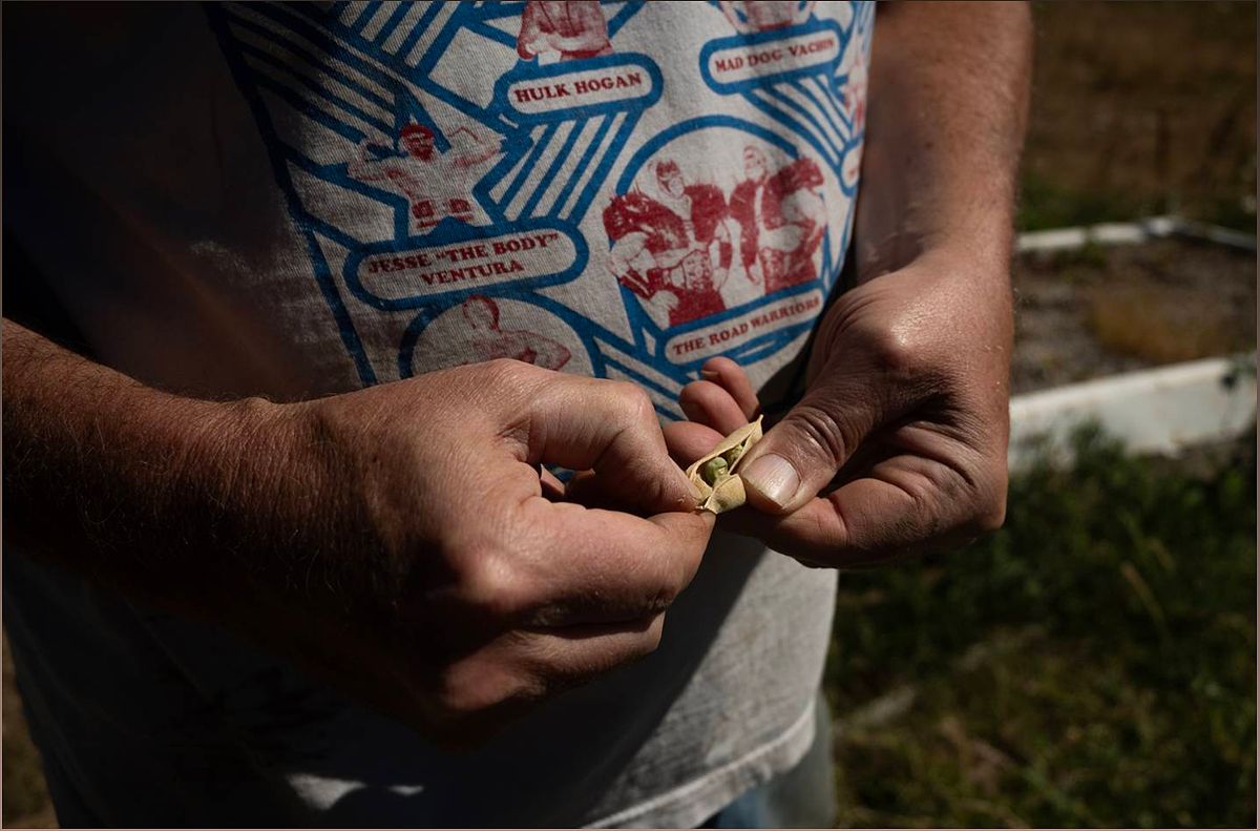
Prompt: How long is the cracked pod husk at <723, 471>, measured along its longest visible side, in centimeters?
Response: 2.4 cm

